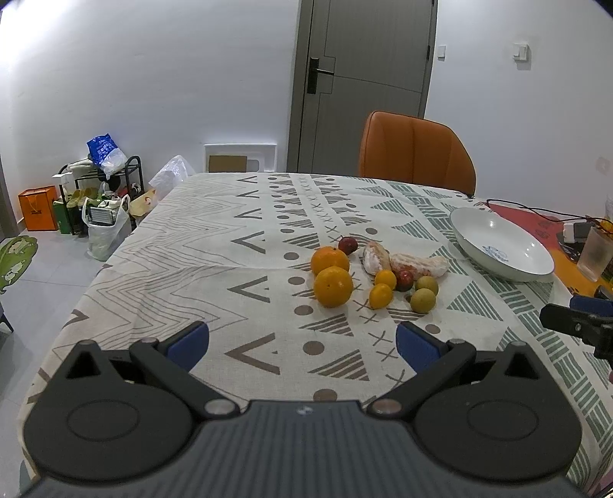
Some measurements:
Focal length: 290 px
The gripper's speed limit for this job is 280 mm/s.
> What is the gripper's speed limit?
The gripper's speed limit is 280 mm/s.
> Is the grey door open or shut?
Shut.
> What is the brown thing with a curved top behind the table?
It is the back of a chair.
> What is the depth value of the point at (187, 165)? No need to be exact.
5 ft
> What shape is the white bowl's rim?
The white bowl's rim is round, looking oval from this angle.
